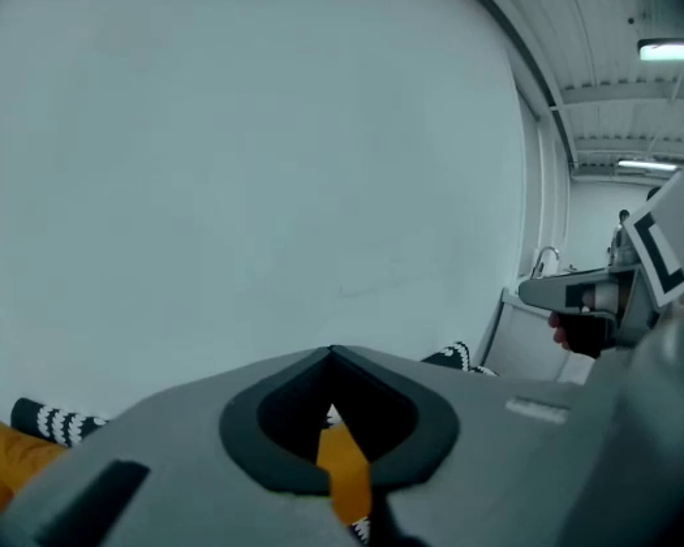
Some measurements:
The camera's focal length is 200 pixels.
The range offset of point 469,245 beyond point 149,263 is 39 cm.
The scene depth at point 261,248 is 32 cm.
The 3D distance between point 248,272 and point 149,263 comes to 17 cm.
Of point 170,220 and point 211,293, the one sitting further away is point 211,293.
In camera coordinates, point 248,272 has a depth of 32 cm.
Along the camera's viewing axis, point 203,244 is 28 cm out.
Taking depth into account, point 211,293 and point 170,220 are 14 cm apart.
